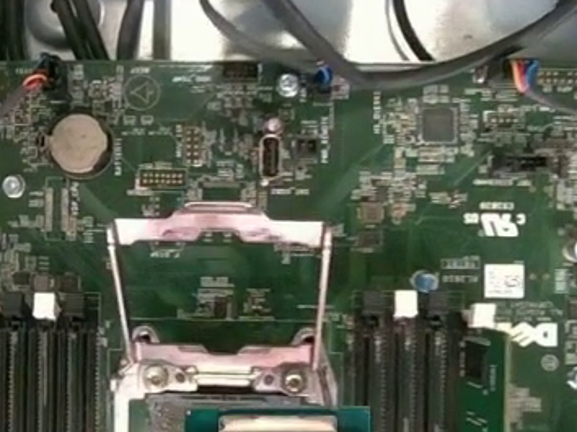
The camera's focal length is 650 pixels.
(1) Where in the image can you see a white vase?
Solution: I can't find the white vase in this picture.
(2) How much distance separates the camera from the spot at (0, 406), in millimeters? A rough figure will do.
Solution: 210 mm
(3) Find the cpu cover. Give the pixel, then the depth in millimeters.
Solution: (220, 227), 218 mm
